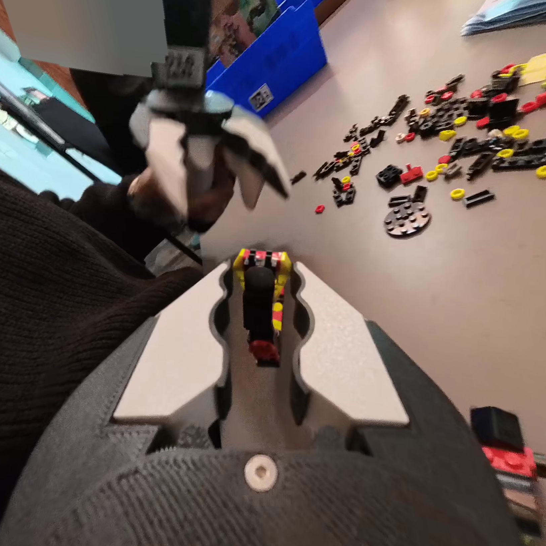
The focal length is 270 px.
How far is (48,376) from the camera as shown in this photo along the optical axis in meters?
0.161

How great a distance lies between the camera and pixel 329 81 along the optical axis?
1.532 ft

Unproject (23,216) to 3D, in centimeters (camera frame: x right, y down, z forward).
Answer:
(-21.1, -4.6, 22.2)

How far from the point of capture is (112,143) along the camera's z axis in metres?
1.102

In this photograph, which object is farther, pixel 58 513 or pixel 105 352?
pixel 105 352

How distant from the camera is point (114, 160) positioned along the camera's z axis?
1.087 metres

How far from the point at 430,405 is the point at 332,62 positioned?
604 millimetres

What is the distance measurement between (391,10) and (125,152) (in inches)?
39.18

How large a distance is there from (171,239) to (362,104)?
324 millimetres

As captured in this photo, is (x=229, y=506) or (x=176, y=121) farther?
(x=176, y=121)

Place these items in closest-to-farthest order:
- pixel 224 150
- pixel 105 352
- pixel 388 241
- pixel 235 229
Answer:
pixel 105 352 < pixel 388 241 < pixel 224 150 < pixel 235 229

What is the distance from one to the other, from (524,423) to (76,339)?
0.856 ft

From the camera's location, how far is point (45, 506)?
45 mm

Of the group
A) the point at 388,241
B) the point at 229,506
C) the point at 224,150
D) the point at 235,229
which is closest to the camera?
the point at 229,506

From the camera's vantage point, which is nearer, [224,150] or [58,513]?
[58,513]

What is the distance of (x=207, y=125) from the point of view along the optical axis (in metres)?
0.235

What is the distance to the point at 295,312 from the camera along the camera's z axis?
0.110m

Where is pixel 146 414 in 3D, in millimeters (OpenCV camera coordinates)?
(-30, 34, 61)

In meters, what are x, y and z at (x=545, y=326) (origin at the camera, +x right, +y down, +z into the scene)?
(0.130, 0.027, 0.133)

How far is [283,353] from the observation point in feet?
0.685

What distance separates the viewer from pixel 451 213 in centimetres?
19.8

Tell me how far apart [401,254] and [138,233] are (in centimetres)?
30.5

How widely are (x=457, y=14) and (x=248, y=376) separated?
477 millimetres
